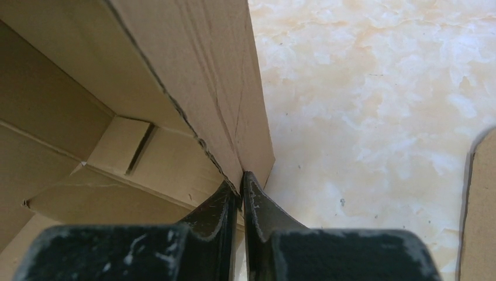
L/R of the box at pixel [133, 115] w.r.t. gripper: Left.
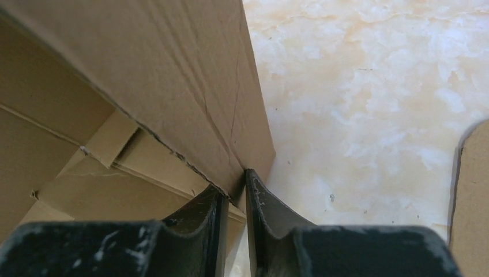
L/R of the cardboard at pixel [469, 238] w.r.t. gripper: Right.
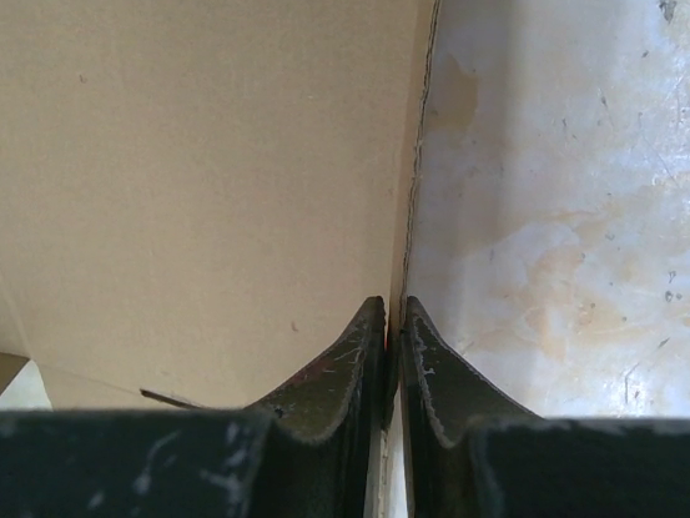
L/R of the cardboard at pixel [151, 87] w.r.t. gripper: Left.
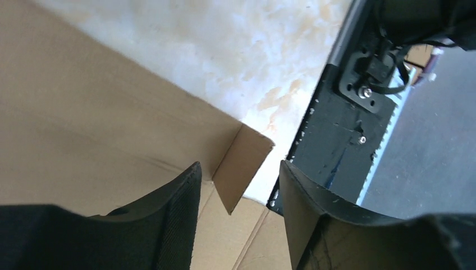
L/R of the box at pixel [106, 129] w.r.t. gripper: Left.
